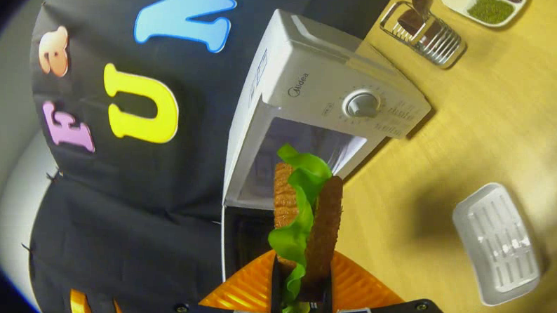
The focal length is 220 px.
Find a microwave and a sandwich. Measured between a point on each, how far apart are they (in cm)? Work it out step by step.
Microwave: pixel (328, 99), depth ≈ 24.4 cm
Sandwich: pixel (306, 183), depth ≈ 12.2 cm
Difference across the image ≈ 9.5 cm
Depth difference = 24.4 - 12.2 = 12.2 cm
Distance = √(difference across the image² + depth difference²) = √(9.5² + 12.2²) = 15.5 cm
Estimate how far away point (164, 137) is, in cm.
65.9
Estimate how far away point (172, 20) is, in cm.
38.0
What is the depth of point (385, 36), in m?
0.392
